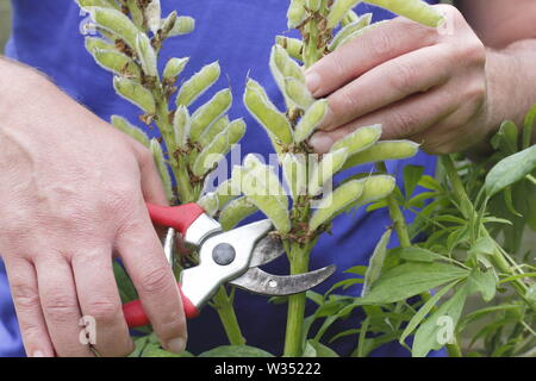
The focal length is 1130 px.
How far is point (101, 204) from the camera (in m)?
0.618
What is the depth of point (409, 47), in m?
0.656
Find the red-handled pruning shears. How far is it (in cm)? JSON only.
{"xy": [223, 258], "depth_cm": 64.7}
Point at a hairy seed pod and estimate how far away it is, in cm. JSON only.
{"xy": [384, 152], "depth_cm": 62.3}
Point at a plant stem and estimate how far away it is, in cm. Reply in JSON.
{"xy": [295, 303], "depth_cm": 65.1}
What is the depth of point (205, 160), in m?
0.643
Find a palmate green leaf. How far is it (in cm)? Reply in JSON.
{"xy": [411, 281], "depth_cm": 62.7}
